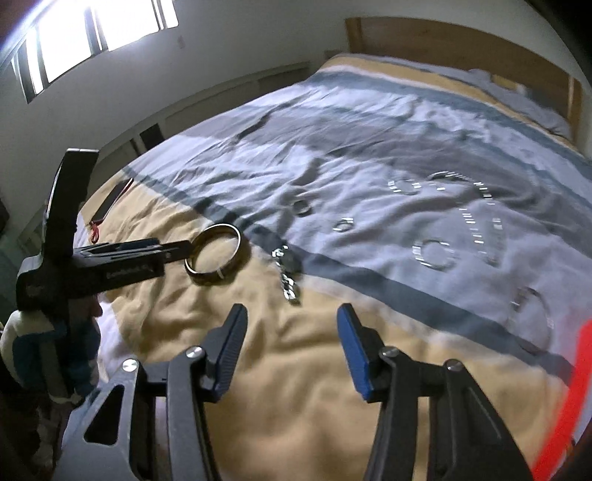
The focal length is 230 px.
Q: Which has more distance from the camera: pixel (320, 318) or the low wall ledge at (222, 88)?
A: low wall ledge at (222, 88)
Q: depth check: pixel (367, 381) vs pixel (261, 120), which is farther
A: pixel (261, 120)
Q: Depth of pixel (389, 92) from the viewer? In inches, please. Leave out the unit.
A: 25.0
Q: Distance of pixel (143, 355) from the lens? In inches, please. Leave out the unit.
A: 6.6
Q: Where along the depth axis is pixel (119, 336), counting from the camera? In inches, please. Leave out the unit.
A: 7.0
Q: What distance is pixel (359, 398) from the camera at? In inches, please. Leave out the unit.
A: 4.7
